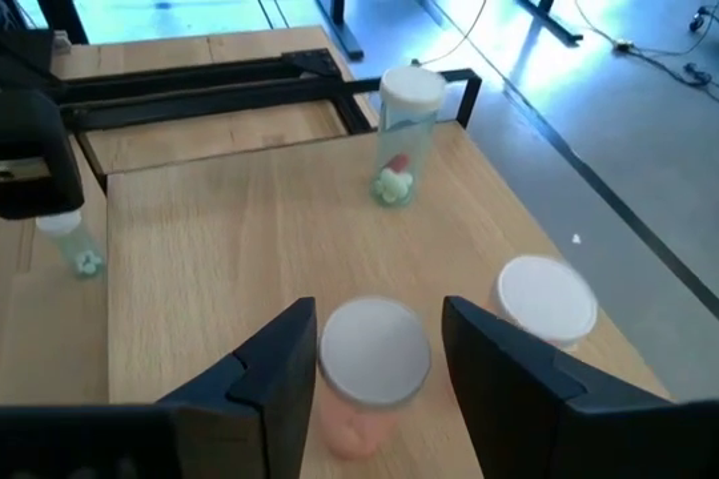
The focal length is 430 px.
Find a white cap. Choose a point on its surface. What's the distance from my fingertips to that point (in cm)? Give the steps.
Where the fingertips would meet: at (387, 314), depth ≈ 10.9 cm
White cap: at (373, 343), depth ≈ 10.0 cm
Ahead = object depth - fingertip depth = 10.0 - 10.9 = -0.9 cm
Right of the fingertips ≈ -0.4 cm
Down from the fingertips ≈ 0.5 cm
Straight-line distance = √(ahead² + right² + down²) = √((-0.9)² + (-0.4)² + 0.5²) = 1.1 cm
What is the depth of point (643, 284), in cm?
143.8
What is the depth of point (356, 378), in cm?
9.5
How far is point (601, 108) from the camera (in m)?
2.097
